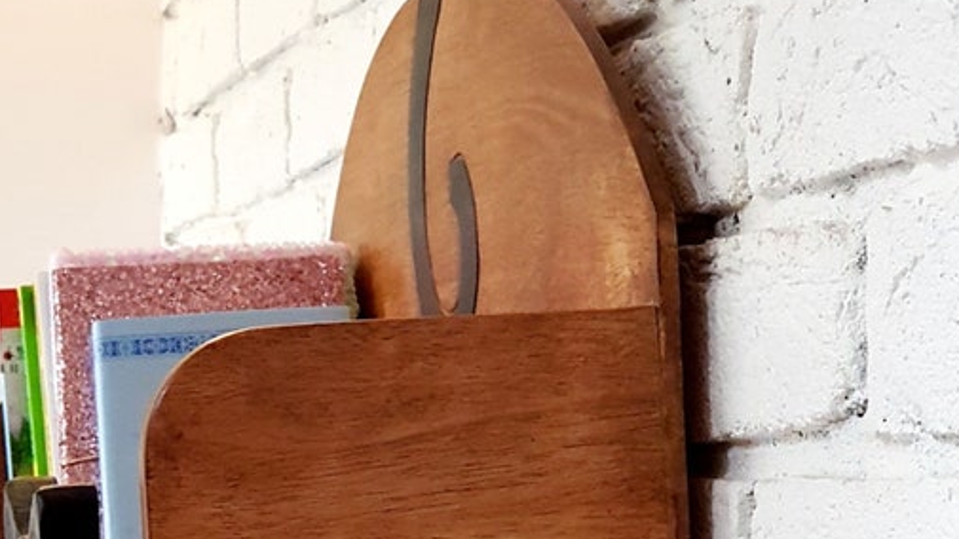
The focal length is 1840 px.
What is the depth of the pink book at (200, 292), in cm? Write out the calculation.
Endpoints: (39, 304), (354, 304)
Physical size ≈ 13.8 cm
Size in pixels = 354 − 39 = 315 px
Distance from the camera = focal length × physical size / size in pixels = 1840 × 13.8 / 315 = 80.6 cm
